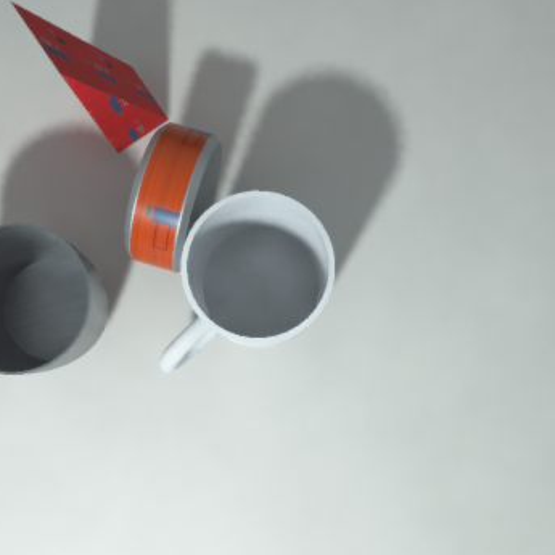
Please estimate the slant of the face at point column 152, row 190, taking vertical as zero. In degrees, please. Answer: 81 deg.
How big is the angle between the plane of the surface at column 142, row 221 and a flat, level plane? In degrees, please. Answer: 33 deg.
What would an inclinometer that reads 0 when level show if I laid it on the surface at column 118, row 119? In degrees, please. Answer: 90 deg.
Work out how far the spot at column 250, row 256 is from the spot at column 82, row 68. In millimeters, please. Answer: 158 mm.
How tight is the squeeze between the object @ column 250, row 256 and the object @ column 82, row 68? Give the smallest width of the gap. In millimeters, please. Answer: 84 mm.
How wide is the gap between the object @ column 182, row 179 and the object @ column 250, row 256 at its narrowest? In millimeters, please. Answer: 4 mm.
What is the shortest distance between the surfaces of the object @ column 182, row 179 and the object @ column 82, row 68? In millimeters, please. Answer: 19 mm.
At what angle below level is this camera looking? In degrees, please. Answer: 84 deg.
